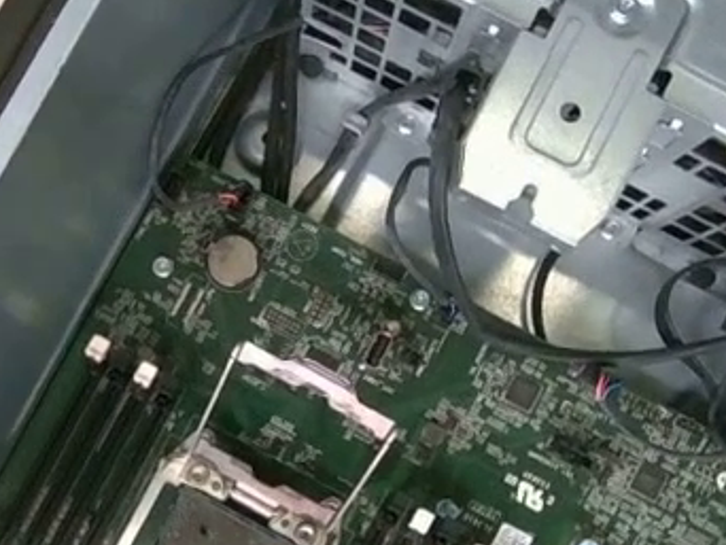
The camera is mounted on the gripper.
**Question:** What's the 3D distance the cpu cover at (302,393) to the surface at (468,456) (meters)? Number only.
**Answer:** 0.068

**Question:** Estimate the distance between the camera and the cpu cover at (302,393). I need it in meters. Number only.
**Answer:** 0.322

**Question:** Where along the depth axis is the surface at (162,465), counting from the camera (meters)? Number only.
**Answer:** 0.309

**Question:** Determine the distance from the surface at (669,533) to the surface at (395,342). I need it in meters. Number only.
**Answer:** 0.127

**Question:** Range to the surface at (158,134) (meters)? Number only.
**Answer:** 0.297

